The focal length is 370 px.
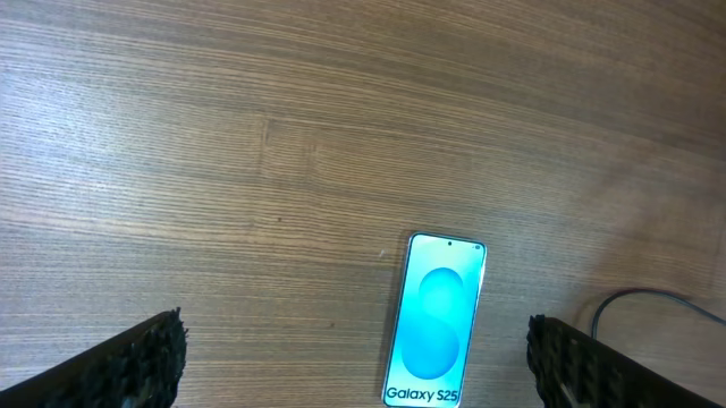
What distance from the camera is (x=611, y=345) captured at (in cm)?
36.3

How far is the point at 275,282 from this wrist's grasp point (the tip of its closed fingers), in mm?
200

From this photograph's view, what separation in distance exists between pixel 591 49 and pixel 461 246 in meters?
0.232

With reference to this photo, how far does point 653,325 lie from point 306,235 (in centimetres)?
36.9

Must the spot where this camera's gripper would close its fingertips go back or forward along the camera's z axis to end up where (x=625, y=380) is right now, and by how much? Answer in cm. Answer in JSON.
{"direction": "back", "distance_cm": 3.0}

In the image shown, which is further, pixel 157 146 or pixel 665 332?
pixel 665 332

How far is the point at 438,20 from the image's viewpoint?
1.016ft

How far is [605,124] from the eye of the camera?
354mm

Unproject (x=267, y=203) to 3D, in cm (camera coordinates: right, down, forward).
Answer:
(-7.3, -0.1, 27.9)

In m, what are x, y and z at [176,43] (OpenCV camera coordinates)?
(-0.135, -0.116, 0.262)

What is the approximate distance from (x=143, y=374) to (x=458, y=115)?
0.963 ft

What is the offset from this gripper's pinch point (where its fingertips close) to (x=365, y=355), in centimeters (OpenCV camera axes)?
(0.3, 9.0, 20.6)

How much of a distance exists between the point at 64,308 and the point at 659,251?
20.71 inches

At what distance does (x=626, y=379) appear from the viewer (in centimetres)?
6.5

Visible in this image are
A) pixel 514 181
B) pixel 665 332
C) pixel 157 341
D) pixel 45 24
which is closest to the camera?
pixel 157 341

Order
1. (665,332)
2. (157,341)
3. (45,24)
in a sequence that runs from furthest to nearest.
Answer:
(665,332)
(45,24)
(157,341)

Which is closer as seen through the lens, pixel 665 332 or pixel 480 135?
pixel 480 135

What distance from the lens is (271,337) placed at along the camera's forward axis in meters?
0.282

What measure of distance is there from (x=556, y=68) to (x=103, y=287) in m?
0.414

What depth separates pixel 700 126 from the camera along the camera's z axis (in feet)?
1.262

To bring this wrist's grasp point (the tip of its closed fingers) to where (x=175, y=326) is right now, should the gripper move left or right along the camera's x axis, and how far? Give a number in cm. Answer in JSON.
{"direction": "left", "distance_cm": 4.6}

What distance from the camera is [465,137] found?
31.8 centimetres

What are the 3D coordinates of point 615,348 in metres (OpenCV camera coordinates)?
(0.252, 0.144, 0.364)

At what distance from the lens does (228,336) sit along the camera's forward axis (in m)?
0.275

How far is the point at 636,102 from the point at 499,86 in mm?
157

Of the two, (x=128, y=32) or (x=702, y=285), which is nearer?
(x=128, y=32)

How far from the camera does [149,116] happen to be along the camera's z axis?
25.9 centimetres
